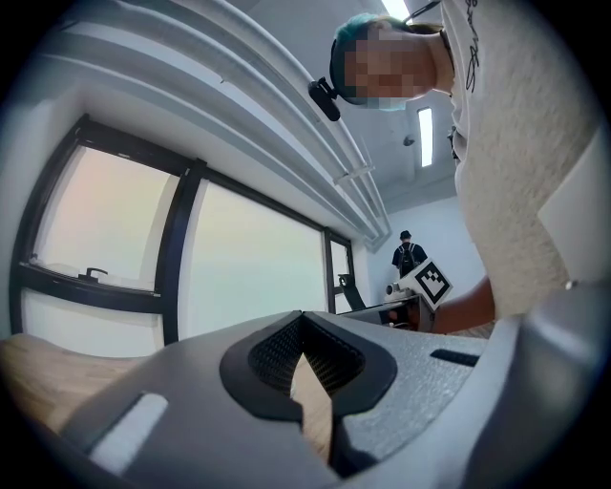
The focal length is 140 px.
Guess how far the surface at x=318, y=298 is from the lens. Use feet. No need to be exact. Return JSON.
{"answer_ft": 5}
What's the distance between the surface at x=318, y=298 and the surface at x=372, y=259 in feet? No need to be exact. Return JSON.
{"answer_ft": 7}
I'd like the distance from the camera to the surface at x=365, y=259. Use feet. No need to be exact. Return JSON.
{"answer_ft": 8}
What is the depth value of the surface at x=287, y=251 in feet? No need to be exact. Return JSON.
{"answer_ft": 5}
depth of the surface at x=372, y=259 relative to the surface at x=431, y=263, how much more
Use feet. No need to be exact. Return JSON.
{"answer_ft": 10}
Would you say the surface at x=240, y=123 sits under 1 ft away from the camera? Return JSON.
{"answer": false}
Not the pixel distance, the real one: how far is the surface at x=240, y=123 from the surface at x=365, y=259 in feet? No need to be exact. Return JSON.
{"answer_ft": 9}
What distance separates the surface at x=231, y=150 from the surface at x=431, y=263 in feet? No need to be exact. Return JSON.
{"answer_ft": 3}
